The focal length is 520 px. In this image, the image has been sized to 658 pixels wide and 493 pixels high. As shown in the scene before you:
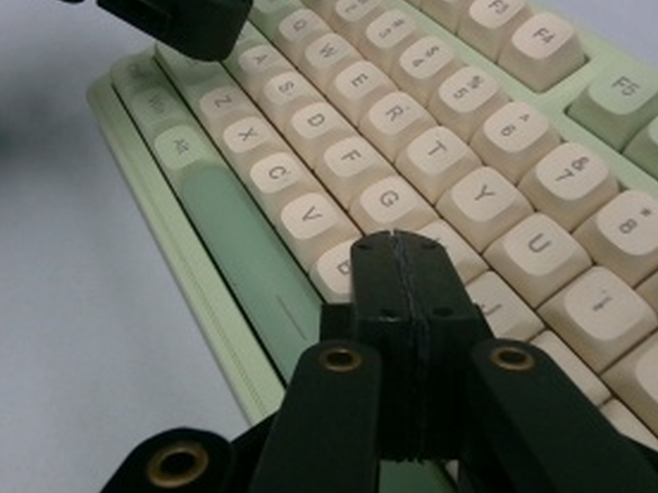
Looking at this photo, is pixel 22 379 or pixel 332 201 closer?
pixel 332 201

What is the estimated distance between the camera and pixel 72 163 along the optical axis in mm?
210

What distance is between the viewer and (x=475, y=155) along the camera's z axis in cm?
13.5

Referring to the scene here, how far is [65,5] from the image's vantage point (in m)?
0.279

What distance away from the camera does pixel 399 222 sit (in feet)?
0.426

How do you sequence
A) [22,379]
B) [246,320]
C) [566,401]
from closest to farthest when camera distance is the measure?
[566,401], [246,320], [22,379]

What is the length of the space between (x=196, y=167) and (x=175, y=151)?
0.012 meters

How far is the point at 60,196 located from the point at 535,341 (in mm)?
178

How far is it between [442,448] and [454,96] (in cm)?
10.1

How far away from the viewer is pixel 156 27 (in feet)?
0.483

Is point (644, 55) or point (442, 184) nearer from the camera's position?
point (442, 184)

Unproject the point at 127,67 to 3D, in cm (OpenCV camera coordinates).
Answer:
(-7.3, -6.5, 18.9)

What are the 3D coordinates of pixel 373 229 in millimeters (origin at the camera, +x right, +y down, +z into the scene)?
(12, -4, 134)

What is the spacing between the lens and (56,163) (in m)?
0.212

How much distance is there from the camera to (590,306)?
10.8 cm

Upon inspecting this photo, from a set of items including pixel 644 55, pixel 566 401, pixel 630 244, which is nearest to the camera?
pixel 566 401

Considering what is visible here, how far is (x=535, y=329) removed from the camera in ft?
0.361

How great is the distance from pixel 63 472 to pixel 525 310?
12.9cm

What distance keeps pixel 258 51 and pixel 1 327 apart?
0.413 feet

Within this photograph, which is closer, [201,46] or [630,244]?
[630,244]

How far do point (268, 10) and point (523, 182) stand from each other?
0.115 metres

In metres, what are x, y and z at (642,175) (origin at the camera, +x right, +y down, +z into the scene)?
(0.077, -0.018, 0.124)

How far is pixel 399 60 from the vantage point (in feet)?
0.516
